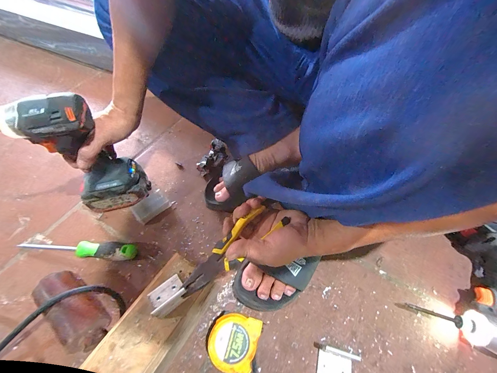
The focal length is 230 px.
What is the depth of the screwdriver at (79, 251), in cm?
42.1
